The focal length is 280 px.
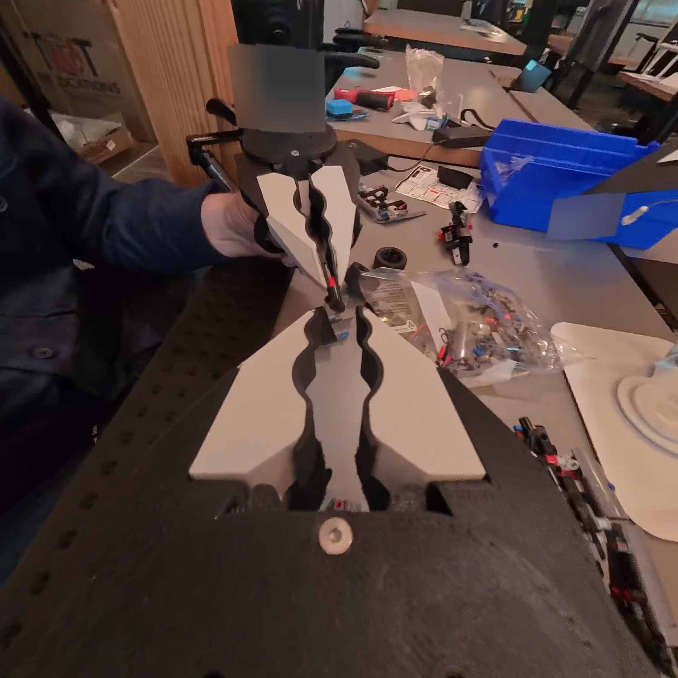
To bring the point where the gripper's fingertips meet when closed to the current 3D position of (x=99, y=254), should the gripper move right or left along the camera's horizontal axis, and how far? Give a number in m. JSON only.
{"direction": "left", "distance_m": 0.303}

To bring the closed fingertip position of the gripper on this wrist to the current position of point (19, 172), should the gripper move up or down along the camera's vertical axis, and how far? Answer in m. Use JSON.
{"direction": "up", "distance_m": 0.133}

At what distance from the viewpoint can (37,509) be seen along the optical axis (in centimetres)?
29.1

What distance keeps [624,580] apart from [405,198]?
0.544 metres

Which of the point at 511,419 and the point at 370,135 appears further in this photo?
the point at 370,135

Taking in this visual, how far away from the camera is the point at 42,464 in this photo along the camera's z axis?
0.284 metres

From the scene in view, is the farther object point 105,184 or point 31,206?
point 105,184

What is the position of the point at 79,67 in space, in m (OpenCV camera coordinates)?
(-1.771, -1.853, 1.944)

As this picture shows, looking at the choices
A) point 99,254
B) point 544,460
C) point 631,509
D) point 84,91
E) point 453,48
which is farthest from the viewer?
point 84,91

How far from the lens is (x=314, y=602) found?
42mm

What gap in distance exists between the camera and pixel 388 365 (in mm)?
95

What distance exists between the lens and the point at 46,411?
0.839 feet

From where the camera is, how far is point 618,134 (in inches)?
92.57

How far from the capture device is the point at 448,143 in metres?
0.599

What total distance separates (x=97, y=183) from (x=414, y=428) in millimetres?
446

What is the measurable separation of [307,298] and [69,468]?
31.8 centimetres

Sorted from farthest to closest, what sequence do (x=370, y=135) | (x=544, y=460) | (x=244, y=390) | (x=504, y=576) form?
(x=370, y=135), (x=544, y=460), (x=244, y=390), (x=504, y=576)

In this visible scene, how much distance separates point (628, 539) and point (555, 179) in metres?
0.461

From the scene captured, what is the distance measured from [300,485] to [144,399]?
0.149m

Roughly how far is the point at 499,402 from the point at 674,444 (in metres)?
0.158

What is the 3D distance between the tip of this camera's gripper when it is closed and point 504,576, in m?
0.122

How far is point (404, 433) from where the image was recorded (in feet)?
0.237

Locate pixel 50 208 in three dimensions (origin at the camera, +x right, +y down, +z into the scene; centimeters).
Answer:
(-30.4, -13.7, 30.0)

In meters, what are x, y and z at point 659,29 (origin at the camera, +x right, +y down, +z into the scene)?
(4.958, -4.789, 4.396)

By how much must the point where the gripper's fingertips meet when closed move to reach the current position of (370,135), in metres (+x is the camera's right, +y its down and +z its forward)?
(0.070, -0.434, 0.474)

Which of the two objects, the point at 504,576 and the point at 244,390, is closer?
the point at 504,576

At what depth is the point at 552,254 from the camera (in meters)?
0.460
